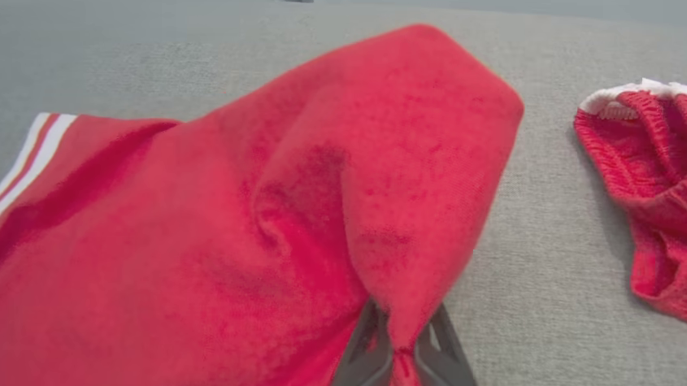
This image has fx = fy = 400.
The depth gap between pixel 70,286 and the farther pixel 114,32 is 18.7 centimetres.
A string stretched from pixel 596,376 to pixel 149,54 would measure 31.3 centimetres.
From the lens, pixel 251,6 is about 35.3 centimetres away.
